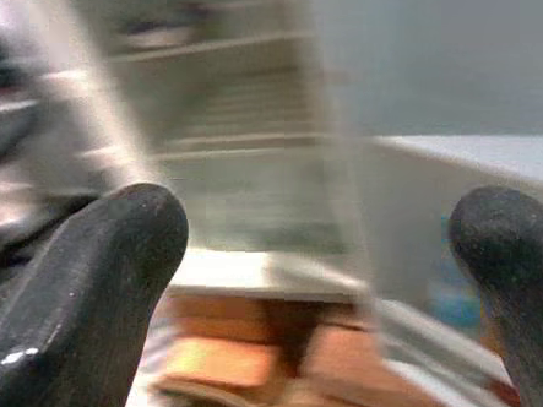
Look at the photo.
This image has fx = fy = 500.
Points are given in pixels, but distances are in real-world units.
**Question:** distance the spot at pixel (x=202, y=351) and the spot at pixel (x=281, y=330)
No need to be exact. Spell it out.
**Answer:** six inches

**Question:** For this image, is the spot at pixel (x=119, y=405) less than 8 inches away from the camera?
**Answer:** yes

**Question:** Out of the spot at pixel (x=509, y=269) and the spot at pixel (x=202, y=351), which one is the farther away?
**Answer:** the spot at pixel (x=202, y=351)

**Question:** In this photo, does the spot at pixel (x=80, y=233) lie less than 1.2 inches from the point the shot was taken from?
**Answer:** no

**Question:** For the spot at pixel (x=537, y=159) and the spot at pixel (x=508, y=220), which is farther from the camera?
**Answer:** the spot at pixel (x=537, y=159)

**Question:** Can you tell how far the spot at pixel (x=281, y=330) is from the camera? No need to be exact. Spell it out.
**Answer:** thirty-five inches

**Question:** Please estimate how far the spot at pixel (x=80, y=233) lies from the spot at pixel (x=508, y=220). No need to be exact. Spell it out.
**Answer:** three inches

